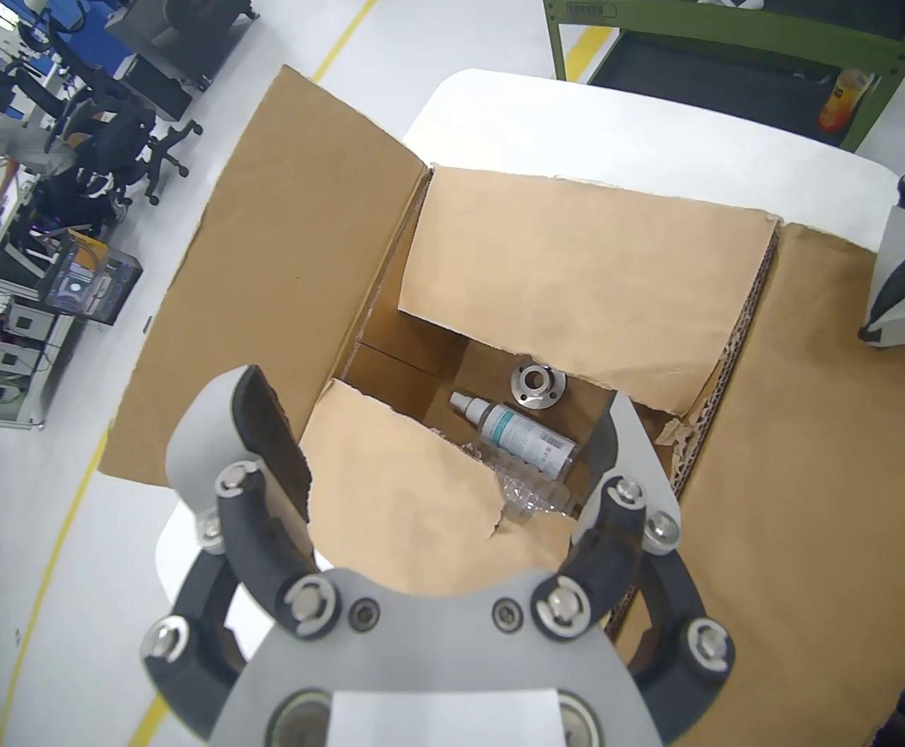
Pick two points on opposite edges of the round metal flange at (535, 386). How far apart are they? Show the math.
True span ≈ 5.5 cm
Opposite edges: (510, 378), (562, 395)
Apparent span = √((562 − 510)² + (395 − 378)²) = 55 px
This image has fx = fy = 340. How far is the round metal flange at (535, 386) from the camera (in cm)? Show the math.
Depth = focal length × true span / apparent span = 340 × 5.5 / 55 = 34.0 cm
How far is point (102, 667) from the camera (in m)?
1.496
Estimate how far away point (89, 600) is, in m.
1.640
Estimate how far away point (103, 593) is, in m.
1.596
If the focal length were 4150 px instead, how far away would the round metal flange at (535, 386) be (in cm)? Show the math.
Depth = focal length × true span / apparent span = 4150 × 5.5 / 55 = 415.0 cm
